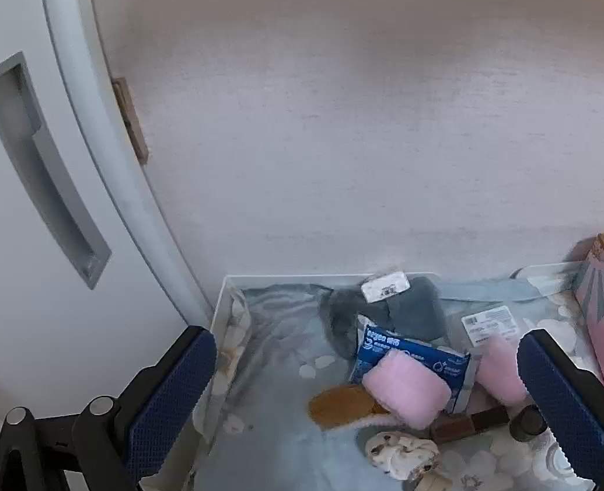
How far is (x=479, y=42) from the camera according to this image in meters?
0.238

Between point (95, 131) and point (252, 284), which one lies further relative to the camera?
point (252, 284)

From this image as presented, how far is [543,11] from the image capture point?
204mm

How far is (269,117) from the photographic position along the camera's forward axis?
0.315 metres

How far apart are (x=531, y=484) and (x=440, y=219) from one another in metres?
0.312

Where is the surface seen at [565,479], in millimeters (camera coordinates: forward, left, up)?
(240, -263, -253)

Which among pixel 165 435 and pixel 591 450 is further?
pixel 165 435

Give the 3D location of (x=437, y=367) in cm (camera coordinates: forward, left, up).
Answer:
(33.4, -13.5, -12.6)

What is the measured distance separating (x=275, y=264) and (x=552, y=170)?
340 millimetres

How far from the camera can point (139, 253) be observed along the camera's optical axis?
0.382m

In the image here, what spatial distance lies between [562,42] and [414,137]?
0.566 ft

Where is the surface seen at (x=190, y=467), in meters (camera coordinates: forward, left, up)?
(0.342, 0.138, -0.249)

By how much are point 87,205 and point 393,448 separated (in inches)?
14.30

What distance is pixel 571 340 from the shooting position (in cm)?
34.5

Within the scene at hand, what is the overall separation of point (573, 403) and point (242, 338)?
41.1 cm

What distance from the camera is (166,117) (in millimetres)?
327

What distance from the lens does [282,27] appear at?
25.8cm

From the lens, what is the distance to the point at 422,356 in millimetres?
340

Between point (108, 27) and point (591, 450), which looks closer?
point (591, 450)

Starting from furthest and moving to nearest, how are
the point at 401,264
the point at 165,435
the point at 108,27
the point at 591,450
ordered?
1. the point at 401,264
2. the point at 108,27
3. the point at 165,435
4. the point at 591,450

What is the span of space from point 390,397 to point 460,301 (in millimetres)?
160

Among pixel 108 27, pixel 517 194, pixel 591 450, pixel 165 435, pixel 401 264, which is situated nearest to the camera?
pixel 591 450

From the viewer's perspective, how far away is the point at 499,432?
305 mm
